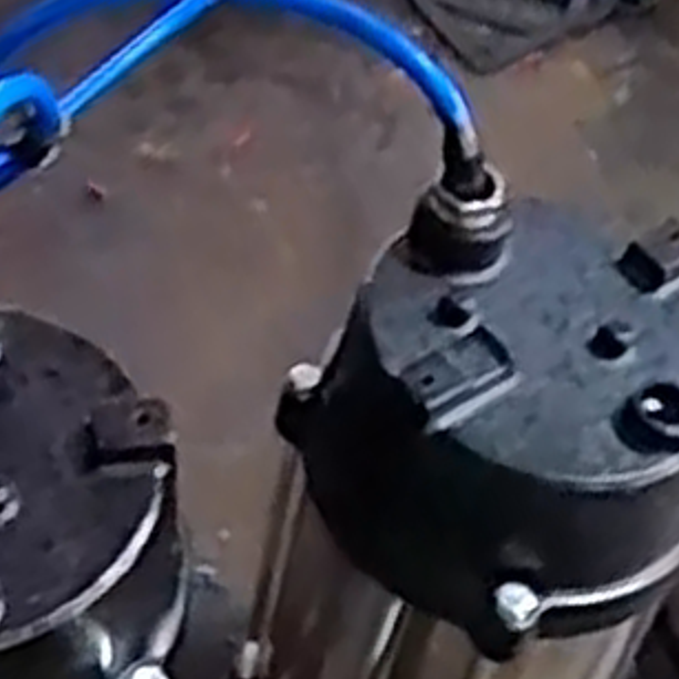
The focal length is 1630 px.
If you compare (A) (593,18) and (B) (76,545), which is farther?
(A) (593,18)

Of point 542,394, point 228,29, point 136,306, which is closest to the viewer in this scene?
point 542,394

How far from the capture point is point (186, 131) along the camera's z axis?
0.858 m

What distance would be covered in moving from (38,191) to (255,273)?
123 mm

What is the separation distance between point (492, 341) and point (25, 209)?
0.421 metres

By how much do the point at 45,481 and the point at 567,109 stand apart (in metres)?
0.554

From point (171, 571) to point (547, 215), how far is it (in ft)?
0.527

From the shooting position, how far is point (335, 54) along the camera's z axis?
2.960ft

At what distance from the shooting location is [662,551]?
47.8 cm

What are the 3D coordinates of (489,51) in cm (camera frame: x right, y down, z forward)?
(8.5, -16.3, 92.1)

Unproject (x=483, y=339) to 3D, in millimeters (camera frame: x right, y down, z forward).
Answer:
(40, 0, 460)

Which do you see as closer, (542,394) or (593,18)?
(542,394)

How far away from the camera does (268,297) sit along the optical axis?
791mm

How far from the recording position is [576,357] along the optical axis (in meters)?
0.468

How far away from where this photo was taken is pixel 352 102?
2.878 feet

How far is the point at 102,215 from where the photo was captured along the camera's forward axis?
0.826 metres

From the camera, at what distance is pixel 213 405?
76.2 centimetres

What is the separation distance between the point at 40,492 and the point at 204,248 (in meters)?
0.410

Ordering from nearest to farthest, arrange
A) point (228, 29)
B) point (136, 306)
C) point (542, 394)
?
point (542, 394) → point (136, 306) → point (228, 29)

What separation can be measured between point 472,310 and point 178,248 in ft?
1.230

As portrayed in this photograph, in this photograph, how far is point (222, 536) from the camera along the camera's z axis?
0.706 meters

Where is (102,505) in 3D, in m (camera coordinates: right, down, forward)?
(-0.060, 0.042, 0.414)
